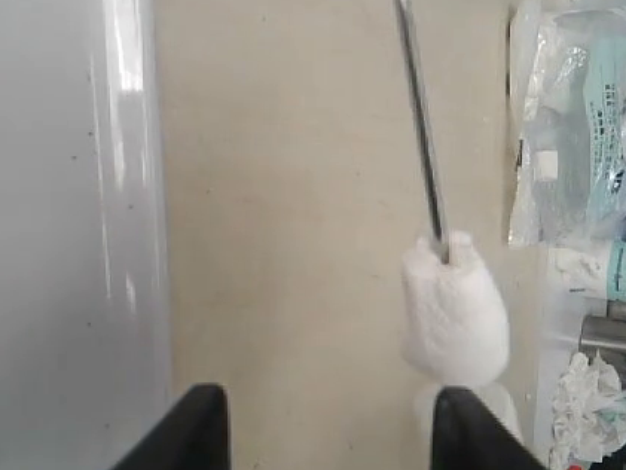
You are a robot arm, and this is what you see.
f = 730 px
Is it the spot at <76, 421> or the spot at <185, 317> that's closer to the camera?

The spot at <76, 421>

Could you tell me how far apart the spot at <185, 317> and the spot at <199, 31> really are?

10.3 cm

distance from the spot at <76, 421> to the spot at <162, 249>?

6.0 cm

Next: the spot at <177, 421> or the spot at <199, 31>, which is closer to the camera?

The spot at <177, 421>

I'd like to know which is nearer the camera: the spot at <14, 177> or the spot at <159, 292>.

The spot at <14, 177>

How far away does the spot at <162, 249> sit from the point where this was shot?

24.7 cm

